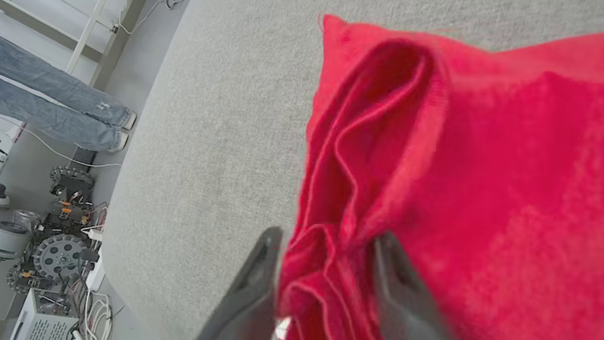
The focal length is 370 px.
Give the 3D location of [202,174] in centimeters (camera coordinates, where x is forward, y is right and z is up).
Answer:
(30.3, -8.1, -0.4)

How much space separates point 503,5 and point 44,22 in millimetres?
3277

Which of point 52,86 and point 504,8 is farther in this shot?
point 52,86

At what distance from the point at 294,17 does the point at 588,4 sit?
18.7 centimetres

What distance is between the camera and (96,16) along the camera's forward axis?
2789mm

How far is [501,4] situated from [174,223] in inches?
11.01

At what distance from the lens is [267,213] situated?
8.60 inches

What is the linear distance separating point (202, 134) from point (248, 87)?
2.64 inches

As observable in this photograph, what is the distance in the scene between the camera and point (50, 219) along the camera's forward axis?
1.95 m

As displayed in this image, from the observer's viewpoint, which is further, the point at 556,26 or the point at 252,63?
the point at 252,63

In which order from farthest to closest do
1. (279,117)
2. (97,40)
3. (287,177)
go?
(97,40), (279,117), (287,177)

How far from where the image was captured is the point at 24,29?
2.61m

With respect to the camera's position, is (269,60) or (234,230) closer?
(234,230)

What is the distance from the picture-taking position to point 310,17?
0.832 ft

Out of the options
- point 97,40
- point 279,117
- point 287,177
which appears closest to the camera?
point 287,177

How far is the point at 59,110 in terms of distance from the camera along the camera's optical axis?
6.097 feet

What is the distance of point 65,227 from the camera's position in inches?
77.07

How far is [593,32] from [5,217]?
2379 mm

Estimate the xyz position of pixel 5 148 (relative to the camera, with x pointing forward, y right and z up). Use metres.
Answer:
(2.140, -1.698, 0.120)

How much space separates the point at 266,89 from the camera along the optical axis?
265 mm

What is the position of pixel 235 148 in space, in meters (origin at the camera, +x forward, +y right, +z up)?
(0.273, -0.048, 0.015)

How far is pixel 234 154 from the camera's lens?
27.0cm

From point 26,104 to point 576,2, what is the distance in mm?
2157
